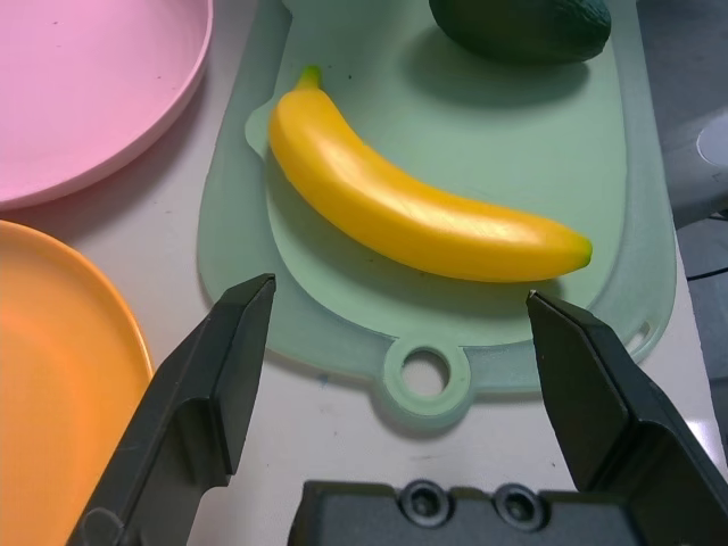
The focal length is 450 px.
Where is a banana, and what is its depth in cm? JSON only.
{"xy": [438, 232], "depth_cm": 17.8}
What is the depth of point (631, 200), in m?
0.21
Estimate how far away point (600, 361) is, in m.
0.09
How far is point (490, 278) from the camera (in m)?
0.18
